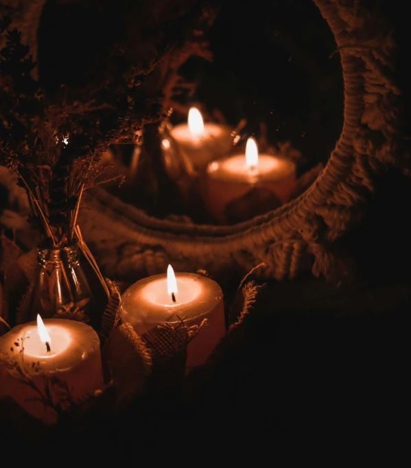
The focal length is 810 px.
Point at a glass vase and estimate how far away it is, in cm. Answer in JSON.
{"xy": [61, 283], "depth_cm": 59.1}
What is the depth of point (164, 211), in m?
0.666
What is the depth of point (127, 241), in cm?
66.8
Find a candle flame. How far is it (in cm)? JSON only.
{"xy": [171, 281], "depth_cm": 57.7}
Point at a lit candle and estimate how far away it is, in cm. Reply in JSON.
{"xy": [178, 308], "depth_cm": 55.9}
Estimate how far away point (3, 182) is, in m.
0.671
